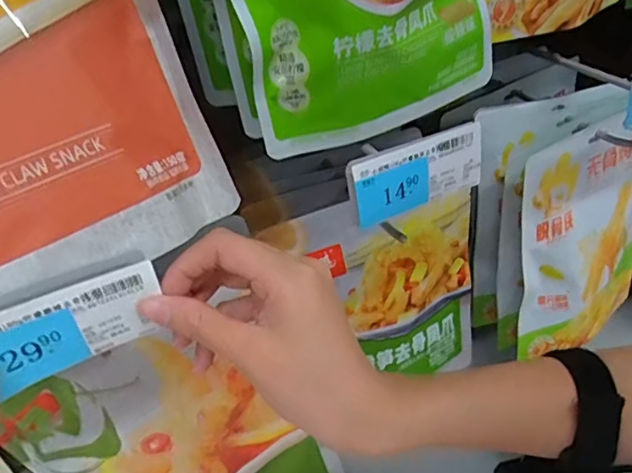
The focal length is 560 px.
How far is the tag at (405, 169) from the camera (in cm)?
30.4
